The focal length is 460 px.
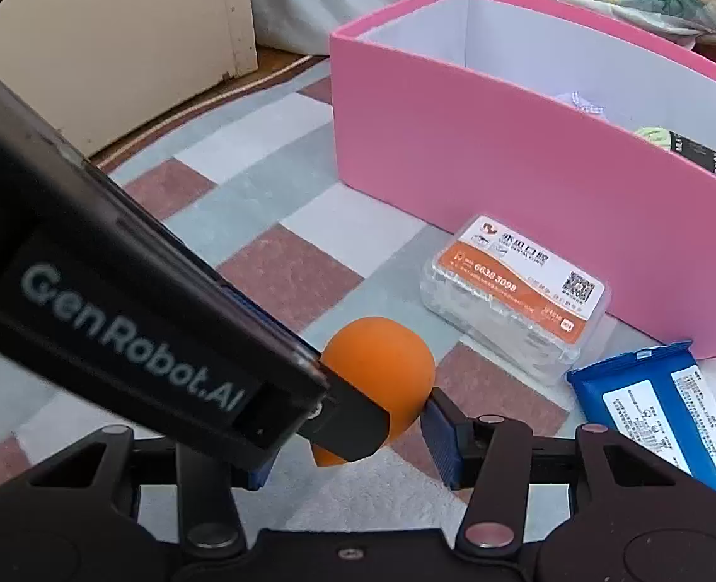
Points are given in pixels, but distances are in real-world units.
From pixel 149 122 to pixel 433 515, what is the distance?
0.402 metres

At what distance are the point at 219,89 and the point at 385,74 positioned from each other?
262mm

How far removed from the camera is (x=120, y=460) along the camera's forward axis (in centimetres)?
7.2

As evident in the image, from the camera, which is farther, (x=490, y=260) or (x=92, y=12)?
(x=92, y=12)

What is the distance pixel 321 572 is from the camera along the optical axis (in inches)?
1.96

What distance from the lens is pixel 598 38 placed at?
30.7cm

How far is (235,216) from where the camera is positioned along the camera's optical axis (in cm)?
29.9

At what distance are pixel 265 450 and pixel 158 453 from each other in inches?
1.38

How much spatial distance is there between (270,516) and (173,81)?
1.252 feet

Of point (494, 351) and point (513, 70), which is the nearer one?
point (494, 351)

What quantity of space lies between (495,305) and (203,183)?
0.224 m

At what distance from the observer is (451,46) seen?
36.7 centimetres

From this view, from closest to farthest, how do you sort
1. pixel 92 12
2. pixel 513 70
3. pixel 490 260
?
pixel 490 260 → pixel 92 12 → pixel 513 70

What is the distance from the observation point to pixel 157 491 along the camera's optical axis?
184 millimetres

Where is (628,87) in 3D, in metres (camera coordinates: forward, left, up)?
(0.319, -0.227, 0.170)

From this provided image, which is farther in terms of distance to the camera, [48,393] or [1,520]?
[48,393]

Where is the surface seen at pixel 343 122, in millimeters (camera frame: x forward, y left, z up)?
(279, 9, 104)

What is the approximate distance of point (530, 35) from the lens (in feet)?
1.129

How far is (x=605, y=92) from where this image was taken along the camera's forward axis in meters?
0.336

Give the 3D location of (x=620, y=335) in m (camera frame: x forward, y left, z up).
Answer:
(0.240, -0.152, -0.025)

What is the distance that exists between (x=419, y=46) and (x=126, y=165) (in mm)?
253

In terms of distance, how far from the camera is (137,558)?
0.047m

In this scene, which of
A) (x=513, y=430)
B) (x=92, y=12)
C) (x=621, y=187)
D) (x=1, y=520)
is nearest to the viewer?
(x=1, y=520)
